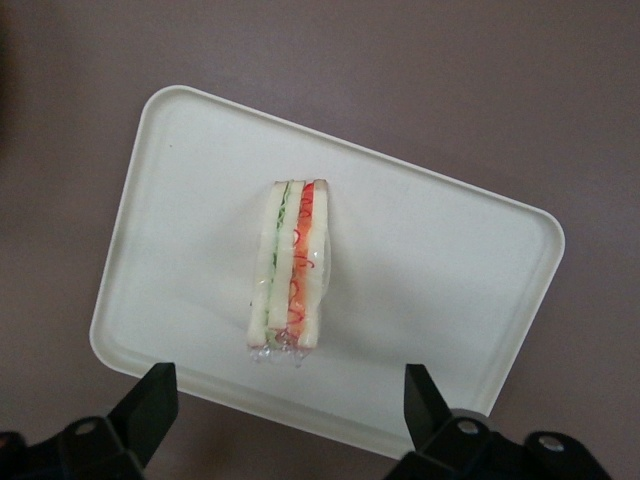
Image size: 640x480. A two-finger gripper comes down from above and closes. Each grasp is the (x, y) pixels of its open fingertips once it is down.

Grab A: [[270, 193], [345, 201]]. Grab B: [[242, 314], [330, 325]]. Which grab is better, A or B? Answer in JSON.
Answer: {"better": "B", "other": "slips"}

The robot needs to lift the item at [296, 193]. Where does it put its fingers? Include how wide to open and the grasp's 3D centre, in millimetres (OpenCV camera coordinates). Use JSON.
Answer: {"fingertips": [[235, 299], [340, 303]], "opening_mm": 76, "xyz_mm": [-25, 40, 276]}

